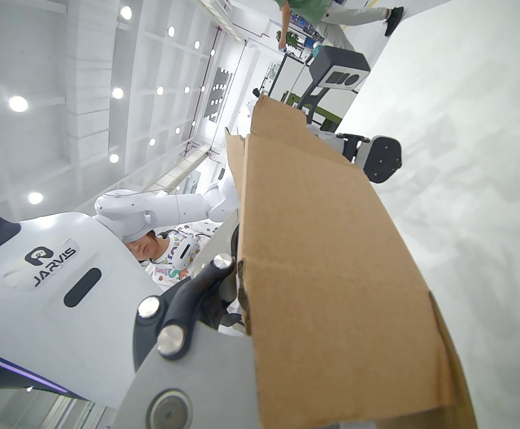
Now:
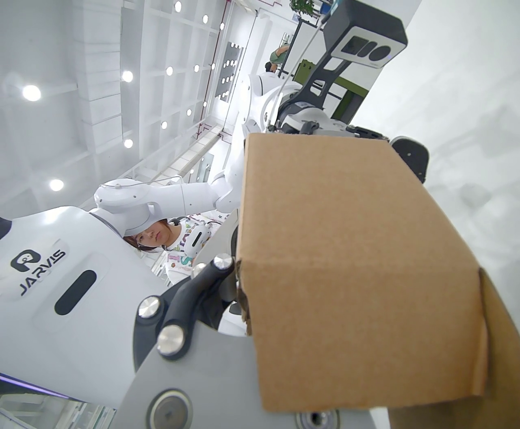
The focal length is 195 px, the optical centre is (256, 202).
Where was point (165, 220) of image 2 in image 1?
[153, 233]
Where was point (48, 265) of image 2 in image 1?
[61, 261]
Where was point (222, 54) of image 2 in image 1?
[211, 78]
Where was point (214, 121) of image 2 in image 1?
[202, 140]
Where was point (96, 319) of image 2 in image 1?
[100, 314]
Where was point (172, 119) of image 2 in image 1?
[160, 136]
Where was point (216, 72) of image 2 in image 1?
[205, 94]
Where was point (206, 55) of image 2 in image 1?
[196, 77]
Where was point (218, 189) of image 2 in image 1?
[211, 200]
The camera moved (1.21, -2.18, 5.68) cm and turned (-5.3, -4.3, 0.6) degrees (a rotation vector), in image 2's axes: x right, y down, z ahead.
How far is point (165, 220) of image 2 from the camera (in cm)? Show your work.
Same point in image 1: (153, 233)
Lens distortion: small
With the camera's turn undone = (153, 233) rotated by (5.3, 4.3, -0.6) degrees = (172, 215)
Disparity in x = 172 - 165 = 7 px, too small to triangulate
Depth by eye: about 90.5 cm
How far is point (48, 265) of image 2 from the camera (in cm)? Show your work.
Same point in image 1: (61, 261)
Lens distortion: too large to triangulate
Depth by eye: about 24.6 cm
